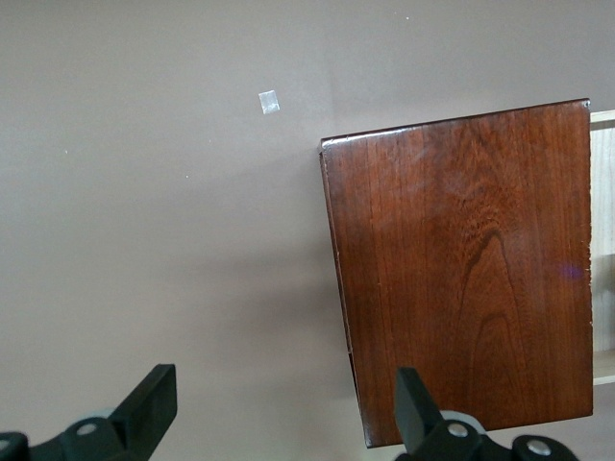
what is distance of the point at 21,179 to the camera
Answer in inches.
22.0in
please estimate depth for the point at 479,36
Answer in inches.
20.9in
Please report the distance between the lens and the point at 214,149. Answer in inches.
21.8in
